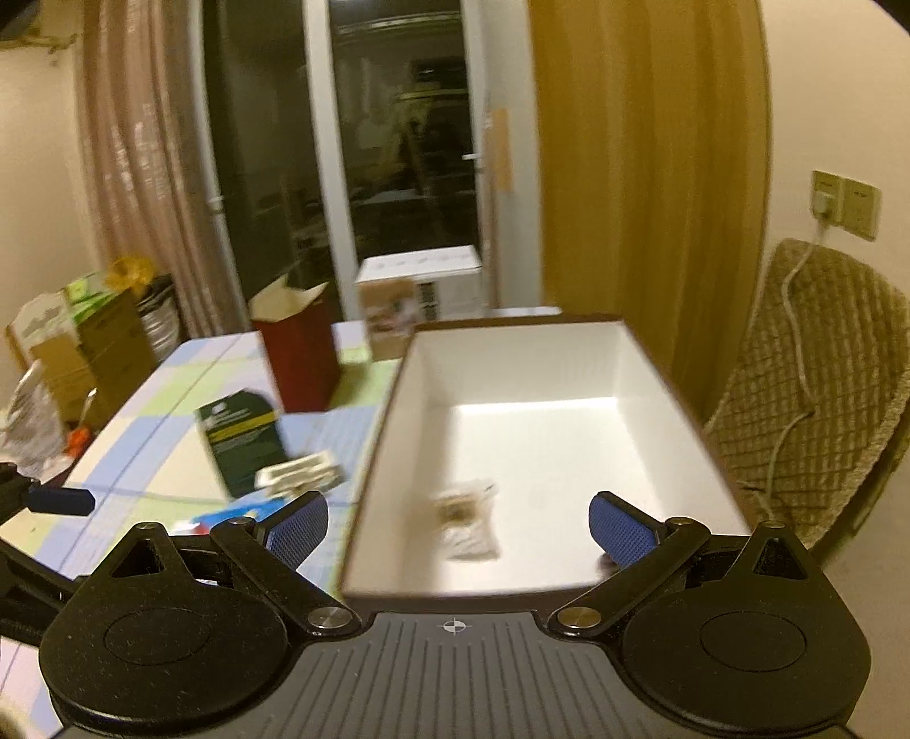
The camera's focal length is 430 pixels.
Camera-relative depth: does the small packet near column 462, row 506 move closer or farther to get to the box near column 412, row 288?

farther

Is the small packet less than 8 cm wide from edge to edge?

yes

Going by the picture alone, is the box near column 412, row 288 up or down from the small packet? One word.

up

